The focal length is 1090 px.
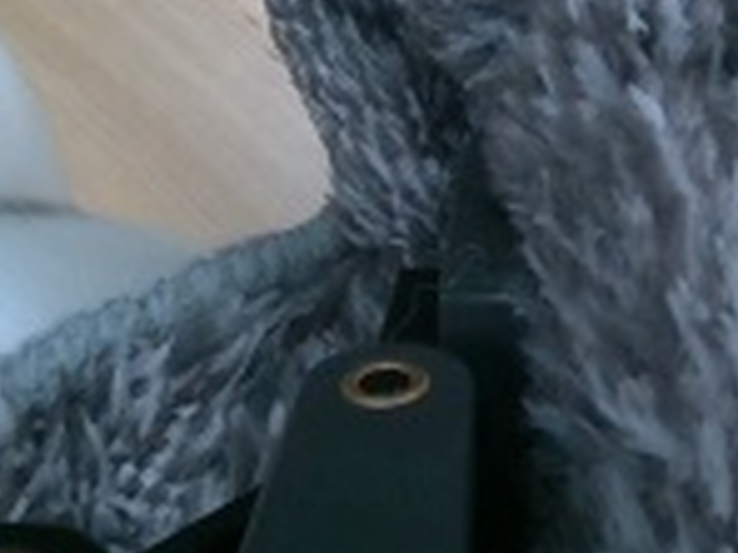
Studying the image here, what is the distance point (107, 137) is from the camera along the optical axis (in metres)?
0.247

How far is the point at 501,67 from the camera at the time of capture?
0.303ft

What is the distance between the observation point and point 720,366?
70mm

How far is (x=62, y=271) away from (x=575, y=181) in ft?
0.274

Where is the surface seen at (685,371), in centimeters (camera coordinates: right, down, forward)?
(2.1, 0.6, 7.1)

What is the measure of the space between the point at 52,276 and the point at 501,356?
0.079m

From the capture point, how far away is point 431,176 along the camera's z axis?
0.394 ft

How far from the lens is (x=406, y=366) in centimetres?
7.8

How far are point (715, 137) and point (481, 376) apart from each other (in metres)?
0.025

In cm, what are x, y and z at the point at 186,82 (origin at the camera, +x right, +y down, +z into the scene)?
(-3.9, -4.4, 24.8)

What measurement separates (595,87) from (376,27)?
0.049 m

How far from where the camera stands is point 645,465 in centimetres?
7.0

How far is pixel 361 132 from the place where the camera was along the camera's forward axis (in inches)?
4.94

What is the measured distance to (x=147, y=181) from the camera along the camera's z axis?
0.243 meters

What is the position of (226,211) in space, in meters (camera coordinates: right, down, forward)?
(-0.029, -0.014, 0.238)

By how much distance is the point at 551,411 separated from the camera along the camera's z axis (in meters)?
0.076
